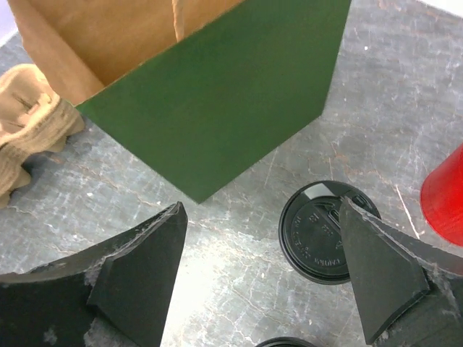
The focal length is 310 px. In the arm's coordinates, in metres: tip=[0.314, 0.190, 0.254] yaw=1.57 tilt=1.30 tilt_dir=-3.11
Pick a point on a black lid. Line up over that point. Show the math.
Black lid: at (310, 238)
Spot straight below the gripper: (287, 268)
Error right in the image: about 0.026 m
Error up in the image: about 0.011 m
Image right, in the arm's axes = (cos(yaw), sin(yaw)) = (cos(1.57), sin(1.57)) = (0.001, 1.000)
Image up, in the arm's axes = (-sin(yaw), cos(yaw)) = (-1.000, 0.001)
Move = error right * image right + error up * image up = 0.026 * (0.001, 1.000) + 0.011 * (-1.000, 0.001) = (-0.011, 0.026) m
Goal = tip + move = (0.314, 0.190) + (-0.011, 0.026) = (0.303, 0.216) m
Length of the move = sqrt((-0.011)^2 + 0.026^2) = 0.028 m
Lined up already (within 0.02 m)? 0.028 >= 0.02, so no
